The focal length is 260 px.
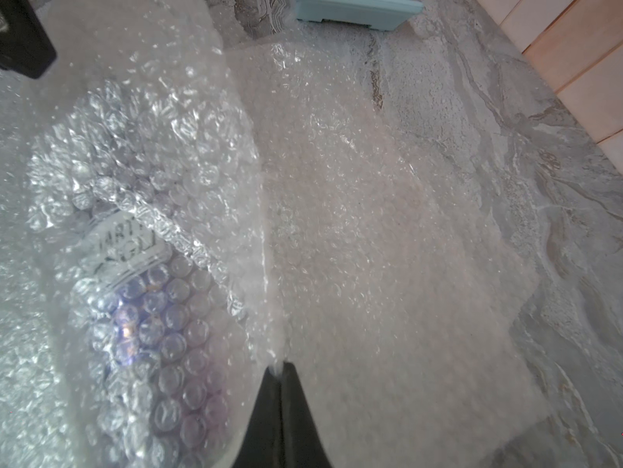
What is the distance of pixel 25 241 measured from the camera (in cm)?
14.2

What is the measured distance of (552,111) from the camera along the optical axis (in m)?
0.310

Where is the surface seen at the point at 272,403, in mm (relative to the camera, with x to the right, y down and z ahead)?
(-12, 44, 74)

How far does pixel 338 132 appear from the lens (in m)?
0.234

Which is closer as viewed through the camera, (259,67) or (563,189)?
(259,67)

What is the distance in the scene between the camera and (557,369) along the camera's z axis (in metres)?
0.204

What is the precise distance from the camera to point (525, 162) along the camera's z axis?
0.272 m

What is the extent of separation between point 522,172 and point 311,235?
215 millimetres

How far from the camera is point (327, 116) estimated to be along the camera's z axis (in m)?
0.238

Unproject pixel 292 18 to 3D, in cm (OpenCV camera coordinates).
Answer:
(-2.1, -21.4, 27.4)

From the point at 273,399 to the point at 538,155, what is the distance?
1.080ft

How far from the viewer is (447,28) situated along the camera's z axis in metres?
0.325

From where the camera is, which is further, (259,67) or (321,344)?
(259,67)

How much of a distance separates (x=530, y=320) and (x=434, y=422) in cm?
10.7

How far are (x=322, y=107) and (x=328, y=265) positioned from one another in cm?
13.9

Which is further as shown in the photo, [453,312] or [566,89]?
[566,89]

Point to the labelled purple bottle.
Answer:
(133,283)

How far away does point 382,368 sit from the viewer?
0.175m
